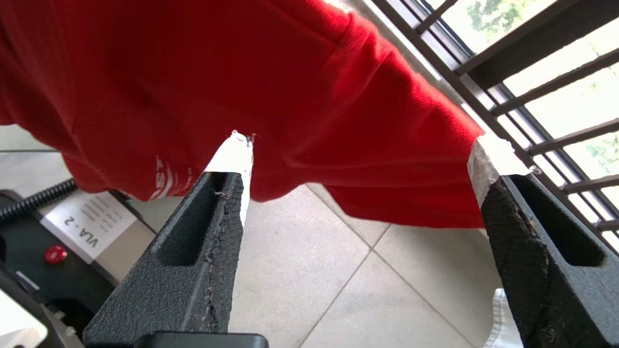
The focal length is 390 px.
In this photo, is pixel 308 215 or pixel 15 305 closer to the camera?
pixel 15 305

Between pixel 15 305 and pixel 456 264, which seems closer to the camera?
pixel 15 305

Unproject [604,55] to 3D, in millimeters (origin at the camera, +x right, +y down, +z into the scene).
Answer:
(512, -206, 639)

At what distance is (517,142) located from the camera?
882 millimetres

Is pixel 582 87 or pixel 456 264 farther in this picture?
pixel 456 264

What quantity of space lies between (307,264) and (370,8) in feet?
2.111

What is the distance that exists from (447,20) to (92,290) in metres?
0.872

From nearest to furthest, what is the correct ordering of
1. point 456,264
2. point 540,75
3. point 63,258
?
point 63,258
point 540,75
point 456,264

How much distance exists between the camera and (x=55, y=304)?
63.3cm

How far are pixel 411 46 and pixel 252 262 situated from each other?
0.644 metres

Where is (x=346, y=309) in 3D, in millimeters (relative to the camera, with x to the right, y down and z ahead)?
(96, 346, 1018)

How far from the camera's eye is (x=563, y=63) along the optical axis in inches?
28.85

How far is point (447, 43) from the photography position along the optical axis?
877 millimetres

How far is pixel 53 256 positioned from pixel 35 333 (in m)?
0.240

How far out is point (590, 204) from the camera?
0.912 m

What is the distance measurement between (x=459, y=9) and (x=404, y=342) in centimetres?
84.1

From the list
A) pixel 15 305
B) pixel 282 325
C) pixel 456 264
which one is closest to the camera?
pixel 15 305

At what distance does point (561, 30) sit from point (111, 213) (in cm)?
84.6

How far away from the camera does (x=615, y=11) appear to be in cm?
59.4

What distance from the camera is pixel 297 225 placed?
40.30 inches

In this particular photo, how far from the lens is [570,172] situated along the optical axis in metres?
0.901

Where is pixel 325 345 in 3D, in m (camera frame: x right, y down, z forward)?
(0.041, 0.423, 0.984)

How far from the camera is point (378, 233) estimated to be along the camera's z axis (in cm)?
109.1
